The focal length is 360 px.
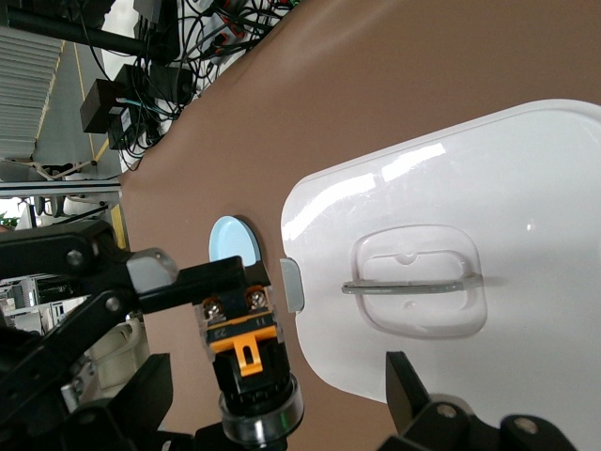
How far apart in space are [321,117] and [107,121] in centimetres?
90.7

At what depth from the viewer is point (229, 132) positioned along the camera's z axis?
2.592 feet

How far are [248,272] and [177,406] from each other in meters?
1.160

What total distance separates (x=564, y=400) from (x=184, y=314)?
96.6 centimetres

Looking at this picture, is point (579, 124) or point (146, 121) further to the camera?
point (146, 121)

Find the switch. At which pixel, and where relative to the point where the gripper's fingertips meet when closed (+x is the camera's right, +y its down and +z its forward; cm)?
(245, 362), offset (-1.7, 0.5, 1.1)

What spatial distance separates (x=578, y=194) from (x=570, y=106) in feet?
0.183

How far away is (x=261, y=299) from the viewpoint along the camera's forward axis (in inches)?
7.25

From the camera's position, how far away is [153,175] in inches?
44.14

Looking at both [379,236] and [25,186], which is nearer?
[379,236]

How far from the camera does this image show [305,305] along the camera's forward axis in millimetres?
422

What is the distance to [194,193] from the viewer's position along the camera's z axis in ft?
3.045

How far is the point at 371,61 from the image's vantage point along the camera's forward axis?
0.508m

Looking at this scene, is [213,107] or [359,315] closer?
[359,315]

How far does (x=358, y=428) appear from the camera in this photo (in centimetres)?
59.0

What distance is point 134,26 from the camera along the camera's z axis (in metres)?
1.044

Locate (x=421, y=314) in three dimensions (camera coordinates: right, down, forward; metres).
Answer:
(0.103, 0.076, 0.315)

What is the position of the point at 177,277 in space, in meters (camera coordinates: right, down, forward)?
(-0.063, 0.025, 0.183)
